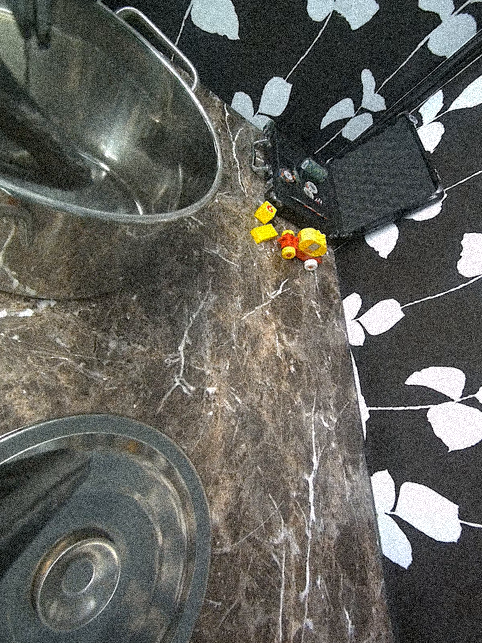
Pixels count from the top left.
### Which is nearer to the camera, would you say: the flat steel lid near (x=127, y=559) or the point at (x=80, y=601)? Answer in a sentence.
Between the flat steel lid near (x=127, y=559) and the point at (x=80, y=601), the one more in the foreground is the point at (x=80, y=601).

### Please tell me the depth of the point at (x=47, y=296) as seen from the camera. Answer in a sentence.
Measured from the camera, the point at (x=47, y=296) is 11.0 inches away.

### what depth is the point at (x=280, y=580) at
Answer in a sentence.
The point at (x=280, y=580) has a depth from the camera of 13.4 inches.

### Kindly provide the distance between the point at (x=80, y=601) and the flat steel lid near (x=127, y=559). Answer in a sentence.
The straight-line distance between the point at (x=80, y=601) and the flat steel lid near (x=127, y=559) is 1.6 inches.

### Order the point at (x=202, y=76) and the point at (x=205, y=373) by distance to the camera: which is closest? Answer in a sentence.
Of the point at (x=202, y=76) and the point at (x=205, y=373), the lower depth value goes to the point at (x=205, y=373).

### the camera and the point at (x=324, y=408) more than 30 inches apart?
no

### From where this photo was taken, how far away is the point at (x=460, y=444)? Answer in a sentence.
The estimated depth of the point at (x=460, y=444) from the camera is 16.9 inches.

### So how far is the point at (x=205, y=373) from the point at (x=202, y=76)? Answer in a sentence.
From the point at (x=205, y=373) to the point at (x=202, y=76) it is 27.7 inches.

